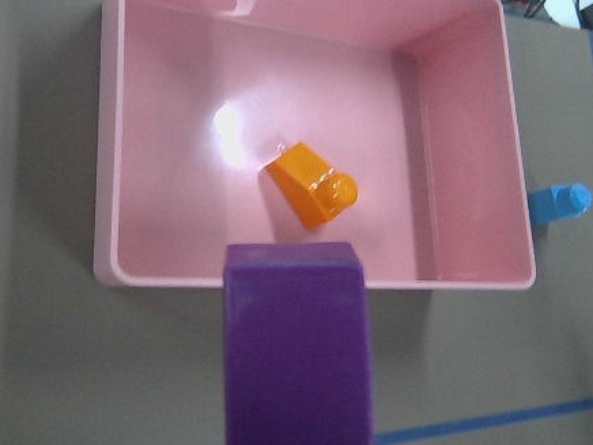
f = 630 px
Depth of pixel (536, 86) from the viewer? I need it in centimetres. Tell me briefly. That's 70.0 centimeters.
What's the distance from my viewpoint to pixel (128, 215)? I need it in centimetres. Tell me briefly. About 45.4 centimeters.
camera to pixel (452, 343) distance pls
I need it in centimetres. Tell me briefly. 57.6 centimeters.
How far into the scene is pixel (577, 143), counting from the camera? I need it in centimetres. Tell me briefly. Its depth is about 71.2 centimeters.
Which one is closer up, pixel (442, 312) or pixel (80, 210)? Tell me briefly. Pixel (80, 210) sits closer.
